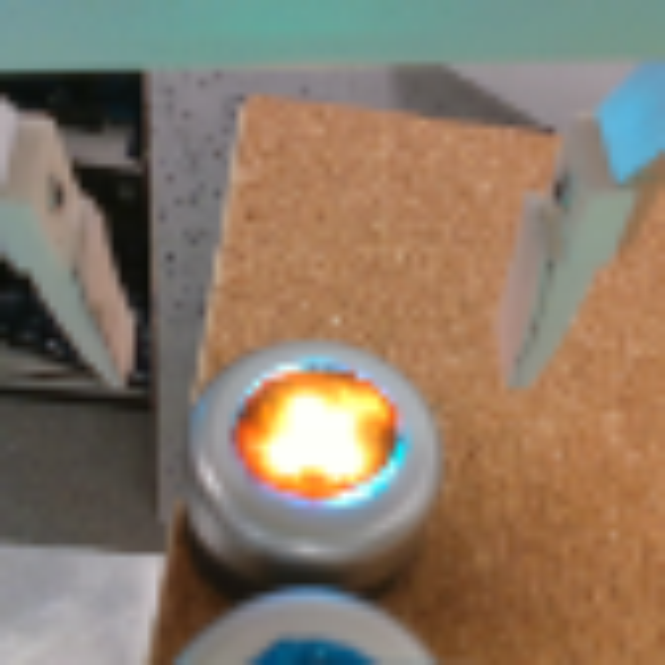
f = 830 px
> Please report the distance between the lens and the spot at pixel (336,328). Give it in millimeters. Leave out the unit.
292
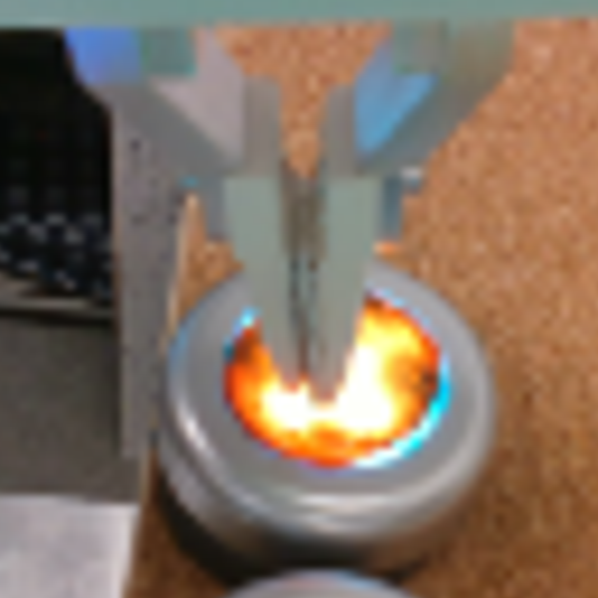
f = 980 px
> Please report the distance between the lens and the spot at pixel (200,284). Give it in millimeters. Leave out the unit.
249
